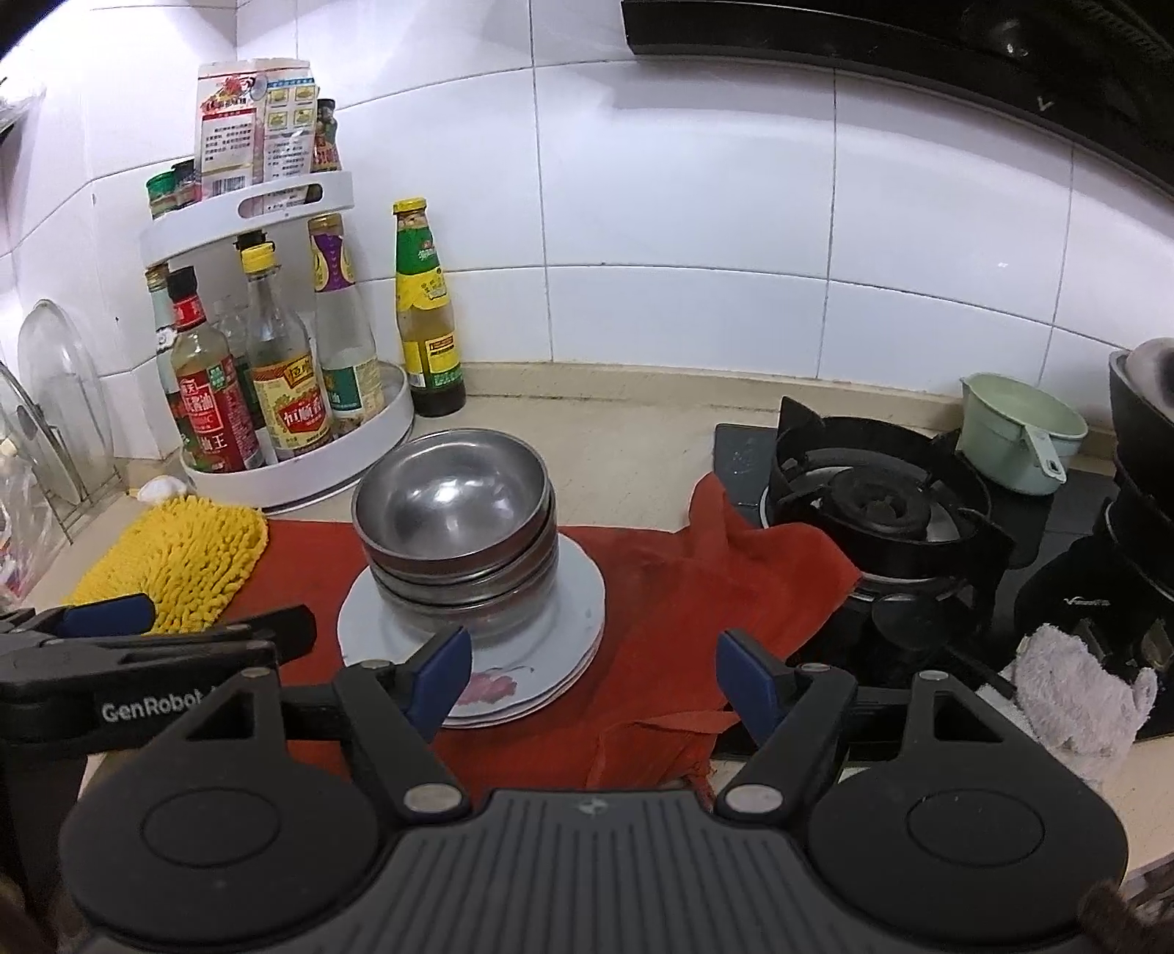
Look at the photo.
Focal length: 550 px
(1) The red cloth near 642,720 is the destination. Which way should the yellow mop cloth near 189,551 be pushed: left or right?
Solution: right
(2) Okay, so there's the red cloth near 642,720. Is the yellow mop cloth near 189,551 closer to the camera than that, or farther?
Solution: farther
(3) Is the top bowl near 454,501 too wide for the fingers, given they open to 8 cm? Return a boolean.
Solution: true
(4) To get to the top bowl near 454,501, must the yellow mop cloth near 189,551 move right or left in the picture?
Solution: right
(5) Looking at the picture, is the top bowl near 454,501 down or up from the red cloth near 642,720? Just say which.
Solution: up
